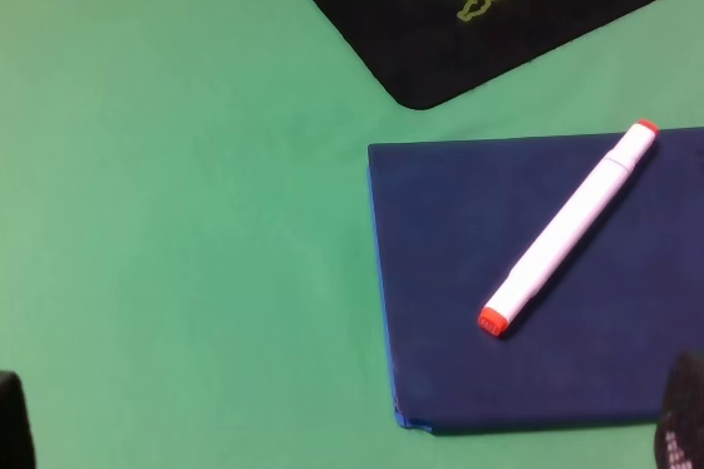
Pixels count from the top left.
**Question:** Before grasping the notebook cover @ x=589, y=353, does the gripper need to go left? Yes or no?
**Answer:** No.

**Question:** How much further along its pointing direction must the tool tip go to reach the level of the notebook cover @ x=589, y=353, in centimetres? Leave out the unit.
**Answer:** 20.8

